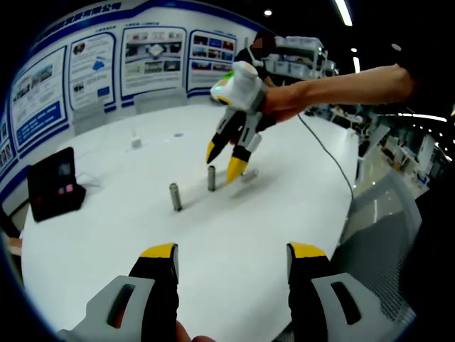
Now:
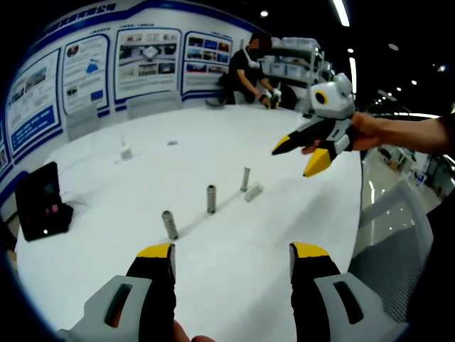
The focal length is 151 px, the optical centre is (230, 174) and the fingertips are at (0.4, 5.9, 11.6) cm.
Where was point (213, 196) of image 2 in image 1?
[213, 175]
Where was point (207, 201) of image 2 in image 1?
[208, 180]
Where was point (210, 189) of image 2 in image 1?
[210, 168]
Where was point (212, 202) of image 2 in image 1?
[213, 181]
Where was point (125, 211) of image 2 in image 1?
[135, 190]
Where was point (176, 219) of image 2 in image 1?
[181, 195]
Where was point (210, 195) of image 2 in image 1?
[211, 174]
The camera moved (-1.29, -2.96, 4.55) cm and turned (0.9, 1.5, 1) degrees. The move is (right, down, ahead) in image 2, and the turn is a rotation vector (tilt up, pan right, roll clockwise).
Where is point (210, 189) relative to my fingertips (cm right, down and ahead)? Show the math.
Same point in image 1: (210, 168)
Lens distortion: small
With the camera's turn undone = (210, 168) rotated by (-0.9, -1.5, -1) degrees = (206, 171)
Parallax in y = 171 - 189 = -18 px
Pixels from centre = 171 - 174 = -3 px
Depth = (focal length * move down - pixels from centre * move ahead) / parallax = (151 * (-2.96) - (-3) * 4.55) / (-18) = (-446.96 - (-13.65)) / (-18) = -433.31 / (-18) = 24.1 cm
Right of the camera = (x - centre x) * depth / focal length = (210 - 230) * 24.1 / 151 = -3.2 cm
Down from the camera = (y - centre y) * depth / focal length = (189 - 174) * 24.1 / 151 = 2.4 cm
Offset = (right, down, depth) - fingertips = (-3.2, 2.4, 24.1) - (0.4, 5.9, 11.6) = (-3.6, -3.5, 12.5) cm
Is that point where the fingertips would close? no
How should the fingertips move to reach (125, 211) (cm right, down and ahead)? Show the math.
Same point in image 1: (135, 190)
Lens distortion: too large to triangulate
Depth ~ 23.5 cm
Right of the camera ~ -20.2 cm
Down from the camera ~ 7.1 cm
Offset = (right, down, depth) - fingertips = (-20.2, 7.1, 23.5) - (0.4, 5.9, 11.6) = (-20.6, 1.2, 11.9) cm
Is that point where the fingertips would close? no
